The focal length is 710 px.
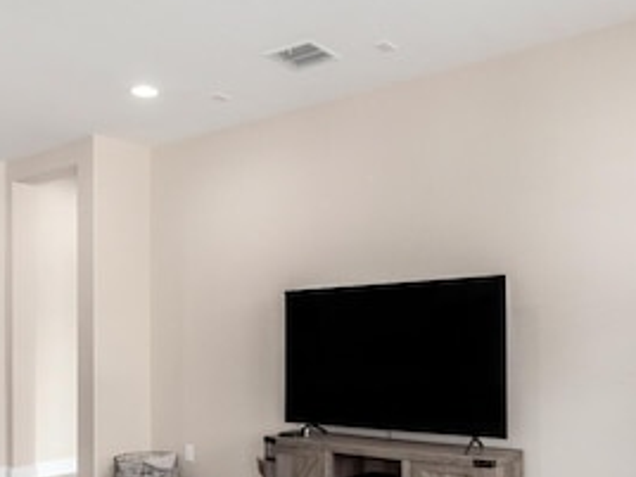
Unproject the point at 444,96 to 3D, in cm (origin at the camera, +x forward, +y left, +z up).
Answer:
(416, -70, 76)

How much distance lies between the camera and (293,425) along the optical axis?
14.8ft

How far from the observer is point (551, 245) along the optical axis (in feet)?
12.1

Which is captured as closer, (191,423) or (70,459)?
(191,423)

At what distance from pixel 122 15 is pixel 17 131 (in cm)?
215

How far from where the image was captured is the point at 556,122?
375cm

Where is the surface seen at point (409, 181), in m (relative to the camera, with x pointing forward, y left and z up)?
(4.24, -0.52, 0.30)

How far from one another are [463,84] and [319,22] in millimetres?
992

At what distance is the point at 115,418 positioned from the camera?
508 centimetres

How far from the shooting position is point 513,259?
379 centimetres

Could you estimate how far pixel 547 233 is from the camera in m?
3.70

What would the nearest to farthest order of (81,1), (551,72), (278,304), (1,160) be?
(81,1) < (551,72) < (278,304) < (1,160)

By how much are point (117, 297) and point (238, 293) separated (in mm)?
987

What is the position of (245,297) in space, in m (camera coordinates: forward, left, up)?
(4.88, 0.50, -0.43)

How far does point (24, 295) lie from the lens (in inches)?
230

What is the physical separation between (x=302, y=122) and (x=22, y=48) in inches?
68.8

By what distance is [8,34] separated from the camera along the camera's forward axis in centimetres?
354

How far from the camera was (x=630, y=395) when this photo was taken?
3329 millimetres

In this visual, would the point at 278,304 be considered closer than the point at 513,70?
No

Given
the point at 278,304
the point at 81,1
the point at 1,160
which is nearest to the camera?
the point at 81,1

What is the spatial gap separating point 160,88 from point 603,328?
2.78 m

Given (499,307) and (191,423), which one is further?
(191,423)

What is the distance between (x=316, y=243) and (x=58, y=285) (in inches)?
109
